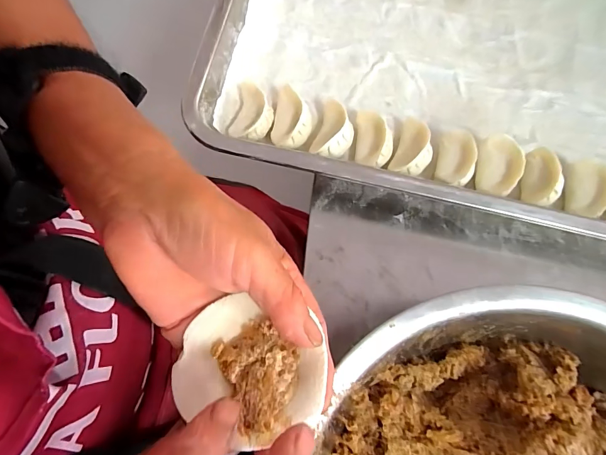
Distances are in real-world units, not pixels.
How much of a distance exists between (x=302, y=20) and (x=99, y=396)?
1.152ft

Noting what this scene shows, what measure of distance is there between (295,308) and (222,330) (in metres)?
0.04

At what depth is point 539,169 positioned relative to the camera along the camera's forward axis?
301 mm

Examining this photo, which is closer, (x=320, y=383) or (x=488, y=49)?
(x=320, y=383)

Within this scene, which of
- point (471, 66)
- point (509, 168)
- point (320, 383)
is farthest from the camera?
point (471, 66)

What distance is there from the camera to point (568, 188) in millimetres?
310

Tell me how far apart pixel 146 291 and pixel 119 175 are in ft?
0.18

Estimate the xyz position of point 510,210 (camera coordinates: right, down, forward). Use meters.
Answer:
(0.150, -0.012, 0.270)

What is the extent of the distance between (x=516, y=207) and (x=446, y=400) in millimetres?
147

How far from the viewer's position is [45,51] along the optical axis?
7.56 inches

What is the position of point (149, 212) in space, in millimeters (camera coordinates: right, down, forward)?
(-67, -7, 164)

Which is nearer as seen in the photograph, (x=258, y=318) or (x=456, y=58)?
(x=258, y=318)

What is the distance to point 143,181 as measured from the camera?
0.17 metres

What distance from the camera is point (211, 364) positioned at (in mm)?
178

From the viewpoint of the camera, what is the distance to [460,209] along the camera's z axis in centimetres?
31.5

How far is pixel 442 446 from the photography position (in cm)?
23.0

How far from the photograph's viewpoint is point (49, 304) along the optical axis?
215mm

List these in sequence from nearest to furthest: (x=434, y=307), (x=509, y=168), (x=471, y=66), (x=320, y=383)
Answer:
1. (x=320, y=383)
2. (x=434, y=307)
3. (x=509, y=168)
4. (x=471, y=66)

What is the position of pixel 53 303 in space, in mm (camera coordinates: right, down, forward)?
(-144, 44, 216)

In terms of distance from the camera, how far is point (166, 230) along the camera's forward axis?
16.1cm

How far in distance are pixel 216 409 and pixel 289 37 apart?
0.33m

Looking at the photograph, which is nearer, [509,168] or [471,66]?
[509,168]
